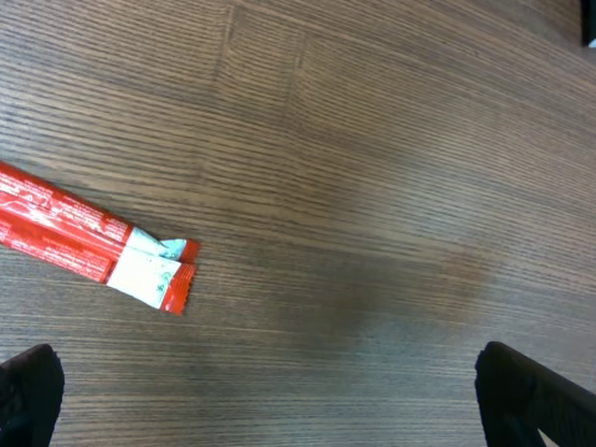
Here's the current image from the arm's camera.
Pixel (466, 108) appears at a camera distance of 24.3 cm.
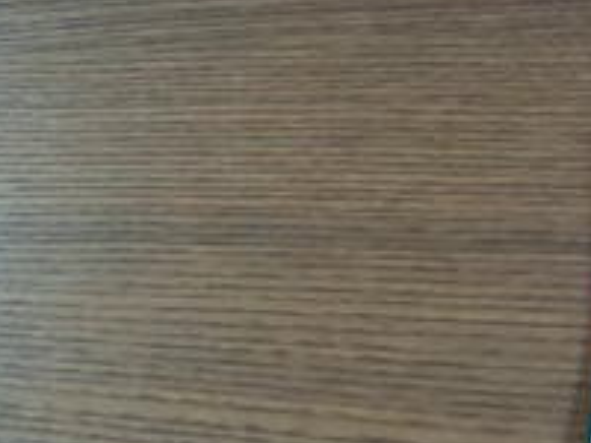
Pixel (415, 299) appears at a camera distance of 23.7 cm.
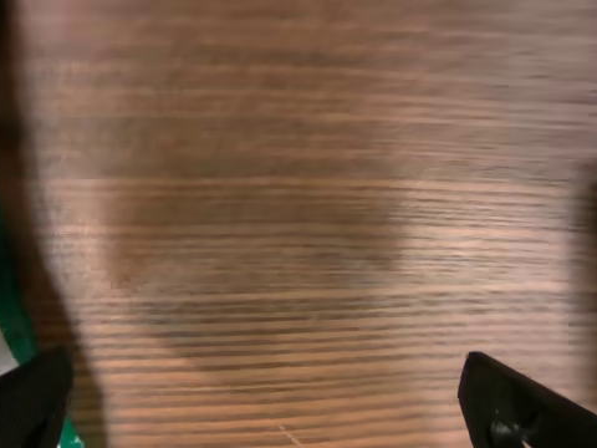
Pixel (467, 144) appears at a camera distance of 9.5 cm.
